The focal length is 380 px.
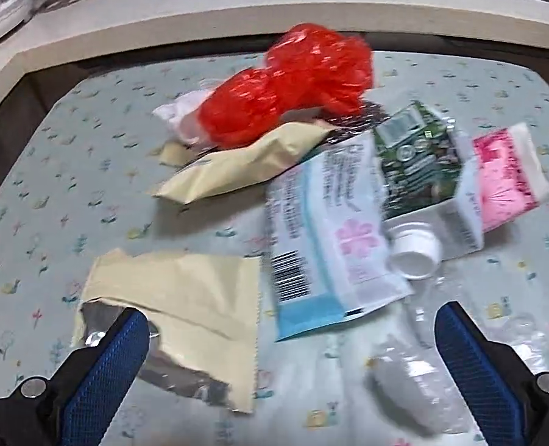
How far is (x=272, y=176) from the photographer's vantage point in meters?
0.261

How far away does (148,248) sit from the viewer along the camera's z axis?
27.7 centimetres

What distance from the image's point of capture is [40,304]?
0.833 ft

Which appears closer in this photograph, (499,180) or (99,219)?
(499,180)

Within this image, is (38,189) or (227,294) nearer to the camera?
(227,294)

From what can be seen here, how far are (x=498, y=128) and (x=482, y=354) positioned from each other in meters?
0.323

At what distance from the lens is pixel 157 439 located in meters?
0.190

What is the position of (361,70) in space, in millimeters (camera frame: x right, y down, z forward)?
(68, -119, 272)

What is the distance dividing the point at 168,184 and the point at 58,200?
0.548 feet

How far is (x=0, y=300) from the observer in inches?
10.15

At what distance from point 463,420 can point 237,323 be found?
139mm

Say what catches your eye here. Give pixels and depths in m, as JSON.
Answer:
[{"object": "blue-white pack", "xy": [331, 244], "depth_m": 0.208}, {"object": "red plastic bag", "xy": [294, 79], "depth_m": 0.264}, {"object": "white cap", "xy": [416, 253], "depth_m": 0.187}, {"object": "flowered tablecloth", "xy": [56, 195], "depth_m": 0.329}, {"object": "torn cream wrapper", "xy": [191, 311], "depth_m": 0.201}]

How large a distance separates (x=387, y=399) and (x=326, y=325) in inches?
2.28

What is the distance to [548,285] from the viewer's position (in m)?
0.217

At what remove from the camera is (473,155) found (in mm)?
205

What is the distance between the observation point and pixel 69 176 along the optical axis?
34.3 centimetres

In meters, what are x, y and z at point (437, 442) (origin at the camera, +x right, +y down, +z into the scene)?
(0.090, 0.127, 0.172)

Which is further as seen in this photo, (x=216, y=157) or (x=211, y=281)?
(x=216, y=157)
